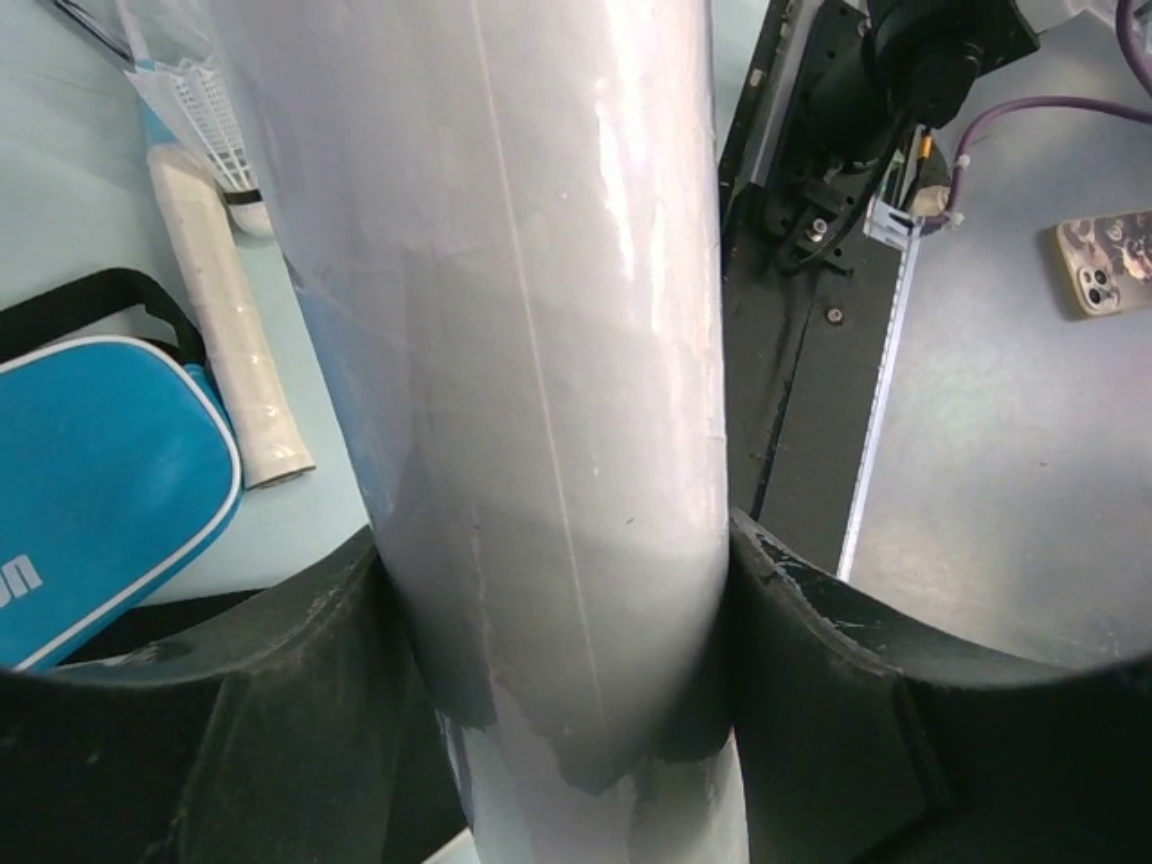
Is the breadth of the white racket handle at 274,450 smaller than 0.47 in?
no
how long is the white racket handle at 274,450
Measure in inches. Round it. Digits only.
6
